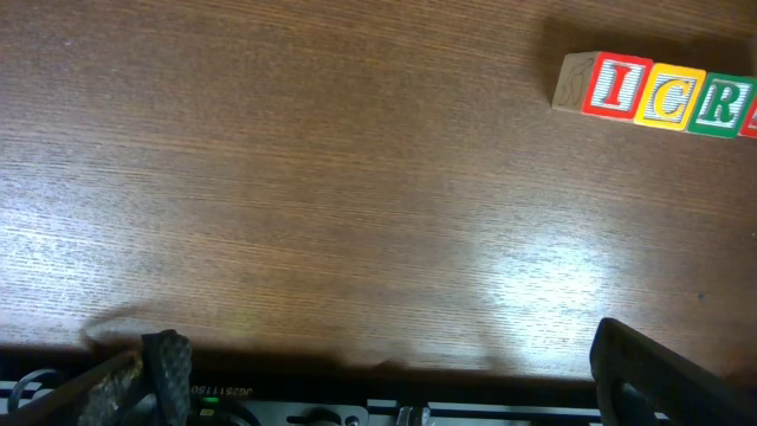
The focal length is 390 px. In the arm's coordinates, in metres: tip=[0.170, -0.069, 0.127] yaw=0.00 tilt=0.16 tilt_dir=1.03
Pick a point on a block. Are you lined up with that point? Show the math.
Block: at (674, 84)
Where the gripper would land: (357, 196)
Offset right in the picture ≈ 0.158 m
Offset up in the picture ≈ 0.065 m
Picture right, in the arm's axes = (cos(yaw), sin(yaw)) = (cos(0.00), sin(0.00)) = (1.000, 0.000)
Picture up, in the arm's axes = (-sin(yaw), cos(yaw)) = (0.000, 1.000)
Move = offset right * picture right + offset up * picture up = 0.158 * (1.000, 0.000) + 0.065 * (0.000, 1.000) = (0.158, 0.065) m
Target = tip + move = (0.170, -0.069) + (0.158, 0.065) = (0.328, -0.004) m
Length of the move = sqrt(0.158^2 + 0.065^2) = 0.171 m
Lined up (within 0.02 m)? 0.171 >= 0.02, so no
